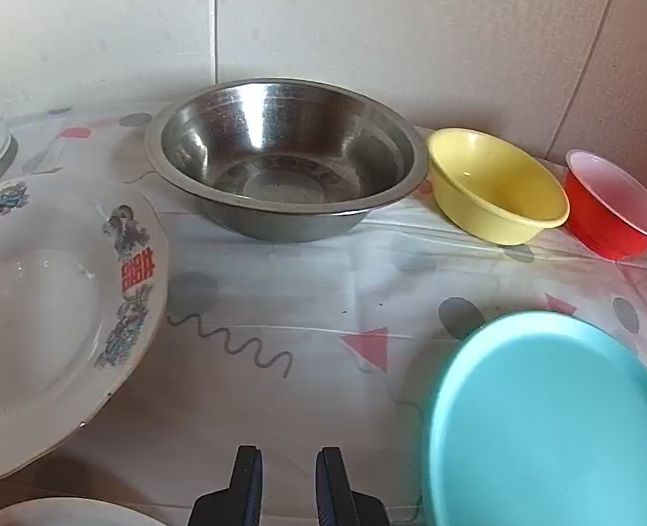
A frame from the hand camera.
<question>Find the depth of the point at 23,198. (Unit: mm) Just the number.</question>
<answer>225</answer>
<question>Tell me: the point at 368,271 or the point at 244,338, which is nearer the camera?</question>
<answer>point at 244,338</answer>
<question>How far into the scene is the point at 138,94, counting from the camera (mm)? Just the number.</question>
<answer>379</answer>
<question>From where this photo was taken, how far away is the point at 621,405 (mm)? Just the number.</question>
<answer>214</answer>
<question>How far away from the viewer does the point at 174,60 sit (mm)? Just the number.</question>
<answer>363</answer>
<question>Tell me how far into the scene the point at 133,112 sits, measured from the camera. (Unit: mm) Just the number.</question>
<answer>366</answer>
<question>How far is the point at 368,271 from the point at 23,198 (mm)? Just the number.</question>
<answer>224</answer>
